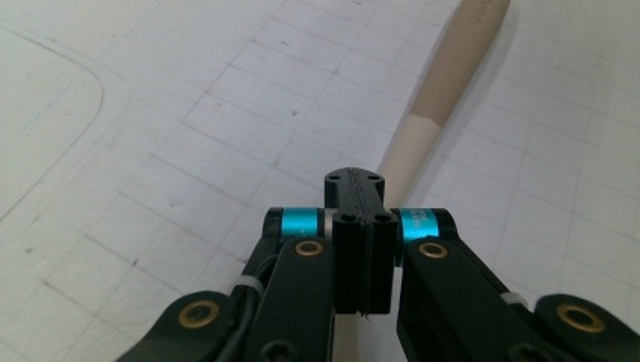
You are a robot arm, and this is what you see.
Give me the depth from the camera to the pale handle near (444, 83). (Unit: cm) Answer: 15 centimeters.
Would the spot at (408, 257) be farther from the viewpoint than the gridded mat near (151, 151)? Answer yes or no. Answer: No.
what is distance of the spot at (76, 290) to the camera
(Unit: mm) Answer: 114 millimeters.
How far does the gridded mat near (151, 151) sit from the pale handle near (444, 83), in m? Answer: 0.13 meters.
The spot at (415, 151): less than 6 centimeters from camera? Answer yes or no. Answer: No.
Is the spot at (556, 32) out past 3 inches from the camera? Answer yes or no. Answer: Yes.
